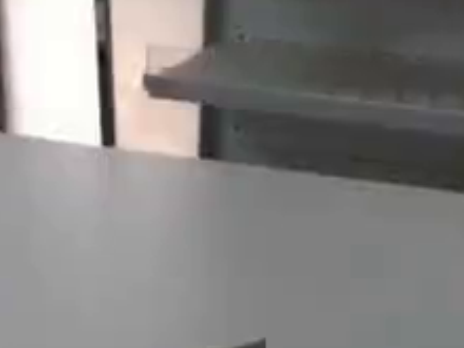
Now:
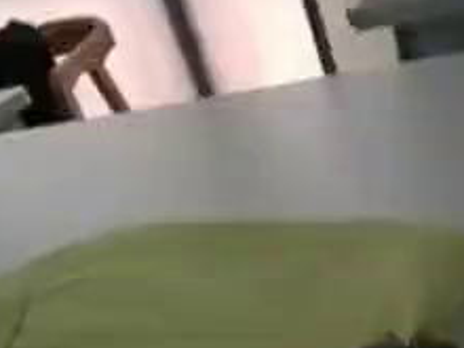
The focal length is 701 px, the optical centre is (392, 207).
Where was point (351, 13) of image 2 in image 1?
[149, 78]
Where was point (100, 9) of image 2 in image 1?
out of view
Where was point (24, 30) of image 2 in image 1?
out of view
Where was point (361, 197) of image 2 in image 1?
out of view
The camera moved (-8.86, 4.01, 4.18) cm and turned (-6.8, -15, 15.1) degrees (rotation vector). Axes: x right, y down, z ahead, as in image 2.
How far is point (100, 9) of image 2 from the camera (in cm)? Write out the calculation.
Match in image 1: out of view, so can't triangulate
Estimated depth: about 200.4 cm
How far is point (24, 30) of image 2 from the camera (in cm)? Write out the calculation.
Match in image 1: out of view, so can't triangulate
Estimated depth: about 185.5 cm
